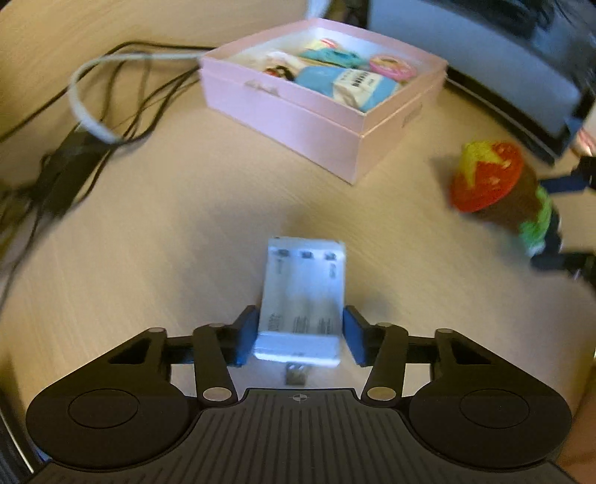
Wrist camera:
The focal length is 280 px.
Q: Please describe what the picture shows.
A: A black two-fingered gripper is positioned around a white battery charger on a light wooden surface, with an open pink box of small items, dark cables and a multicoloured object nearby.
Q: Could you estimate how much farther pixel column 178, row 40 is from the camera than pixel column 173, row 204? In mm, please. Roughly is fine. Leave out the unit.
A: 44
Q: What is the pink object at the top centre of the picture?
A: An open box
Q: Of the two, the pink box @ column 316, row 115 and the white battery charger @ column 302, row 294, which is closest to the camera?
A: white battery charger
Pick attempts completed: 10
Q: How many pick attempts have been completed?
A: A total of 10 pick attempts have been completed.
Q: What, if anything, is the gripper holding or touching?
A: A white battery charger
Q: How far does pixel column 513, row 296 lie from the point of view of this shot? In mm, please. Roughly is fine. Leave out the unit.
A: 169
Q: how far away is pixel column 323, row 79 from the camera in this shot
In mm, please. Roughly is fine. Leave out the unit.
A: 235
